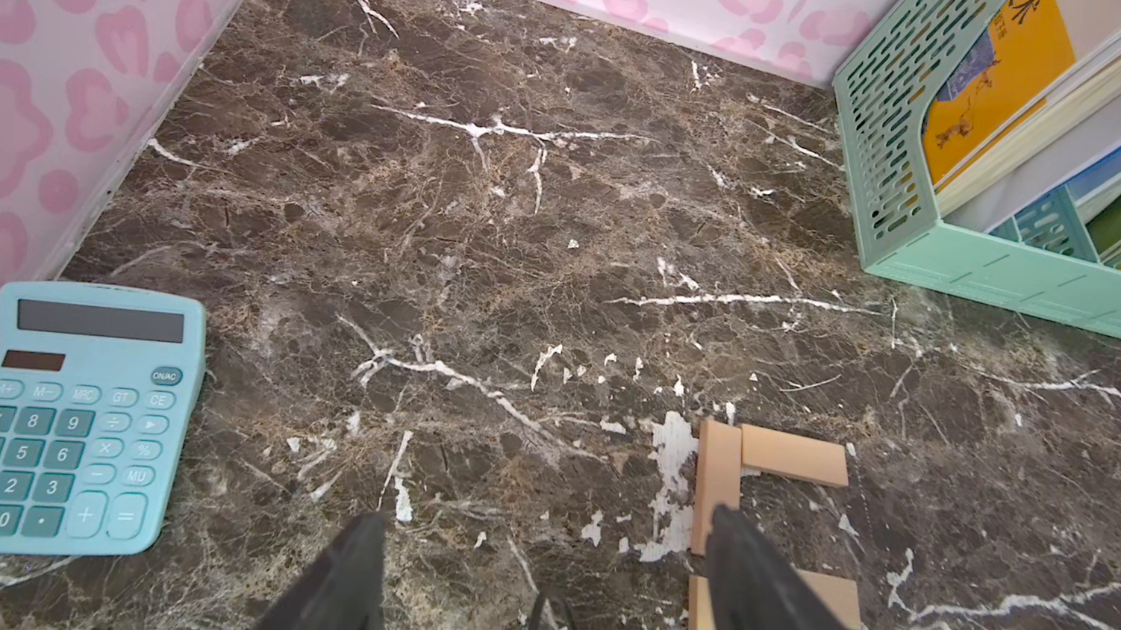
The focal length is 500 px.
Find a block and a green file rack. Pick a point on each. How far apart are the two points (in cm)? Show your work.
Block: at (775, 451), depth ≈ 39.2 cm
Green file rack: at (1034, 268), depth ≈ 44.9 cm
Difference in the image plane ≈ 29.1 cm
Depth difference = 44.9 - 39.2 = 5.7 cm
Distance = √(difference in the image plane² + depth difference²) = √(29.1² + 5.7²) = 29.7 cm
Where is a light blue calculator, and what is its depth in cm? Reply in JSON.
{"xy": [58, 476], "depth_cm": 29.0}
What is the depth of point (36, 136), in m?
0.357
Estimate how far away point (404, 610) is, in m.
0.313
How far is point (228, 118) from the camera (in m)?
0.436
